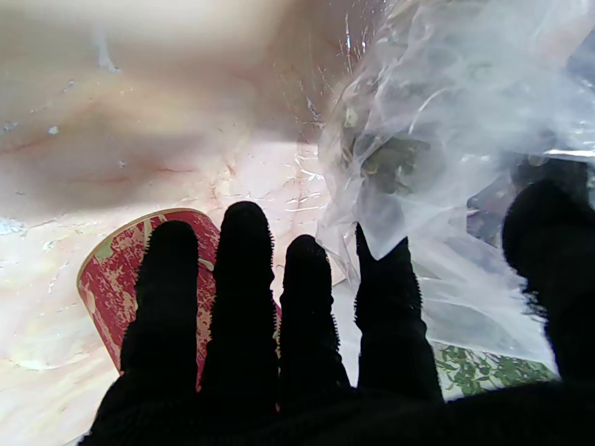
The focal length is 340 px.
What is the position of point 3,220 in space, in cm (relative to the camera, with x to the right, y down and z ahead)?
(-13.7, -0.1, 15.2)

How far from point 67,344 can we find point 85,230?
0.371ft

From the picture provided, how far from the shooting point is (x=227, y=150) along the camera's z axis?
0.225m

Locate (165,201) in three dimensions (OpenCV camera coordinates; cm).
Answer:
(-8.6, -1.4, 21.6)

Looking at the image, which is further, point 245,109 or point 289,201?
point 289,201

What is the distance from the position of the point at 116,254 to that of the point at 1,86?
10.7 cm

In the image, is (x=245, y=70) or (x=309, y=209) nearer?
(x=245, y=70)

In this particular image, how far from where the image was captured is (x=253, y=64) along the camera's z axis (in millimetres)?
190

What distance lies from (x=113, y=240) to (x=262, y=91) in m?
0.130

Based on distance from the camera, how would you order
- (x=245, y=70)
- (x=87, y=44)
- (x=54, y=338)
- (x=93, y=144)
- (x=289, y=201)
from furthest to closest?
(x=289, y=201)
(x=54, y=338)
(x=245, y=70)
(x=93, y=144)
(x=87, y=44)

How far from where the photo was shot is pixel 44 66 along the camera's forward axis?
12.4cm

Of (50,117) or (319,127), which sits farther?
(319,127)

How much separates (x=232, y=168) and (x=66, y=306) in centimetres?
14.4

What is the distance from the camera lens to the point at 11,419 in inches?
10.10

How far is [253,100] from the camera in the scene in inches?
8.23

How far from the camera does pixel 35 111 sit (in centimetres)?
13.2

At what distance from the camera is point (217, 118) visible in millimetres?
199

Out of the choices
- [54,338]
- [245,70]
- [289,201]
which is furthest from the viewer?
[289,201]

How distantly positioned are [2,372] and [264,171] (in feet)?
0.750

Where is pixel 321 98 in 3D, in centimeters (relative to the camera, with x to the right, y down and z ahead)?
(1.8, -9.5, 25.8)

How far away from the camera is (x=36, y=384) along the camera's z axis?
25.0cm

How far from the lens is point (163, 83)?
16.1 centimetres

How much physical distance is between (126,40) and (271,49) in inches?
3.23
